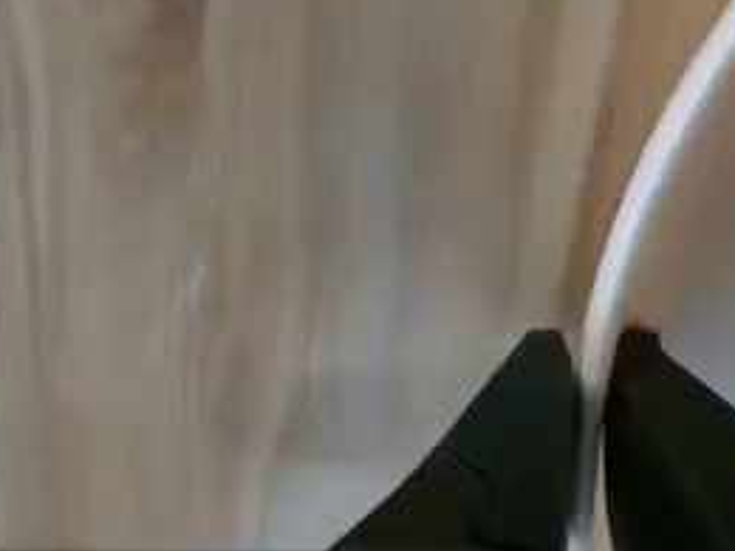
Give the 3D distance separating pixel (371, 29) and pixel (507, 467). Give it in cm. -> roughly 5.2 centimetres
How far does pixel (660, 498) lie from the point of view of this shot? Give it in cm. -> About 7.5 centimetres from the camera.
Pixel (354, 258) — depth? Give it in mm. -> Its depth is about 115 millimetres.
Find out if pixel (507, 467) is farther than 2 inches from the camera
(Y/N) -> Y
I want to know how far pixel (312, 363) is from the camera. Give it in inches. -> About 4.9 inches.
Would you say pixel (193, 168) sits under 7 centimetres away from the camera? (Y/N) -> N
